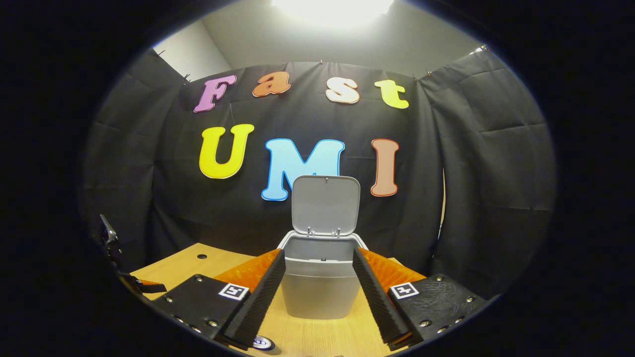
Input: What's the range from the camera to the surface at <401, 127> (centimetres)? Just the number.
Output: 69.3
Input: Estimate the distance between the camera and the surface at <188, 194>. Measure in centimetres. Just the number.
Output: 63.1
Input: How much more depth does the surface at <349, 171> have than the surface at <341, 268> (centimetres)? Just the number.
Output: 41.8
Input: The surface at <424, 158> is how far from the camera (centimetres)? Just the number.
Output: 68.0
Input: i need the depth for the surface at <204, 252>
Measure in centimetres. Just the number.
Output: 60.9
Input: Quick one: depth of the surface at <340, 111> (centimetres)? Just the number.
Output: 68.5
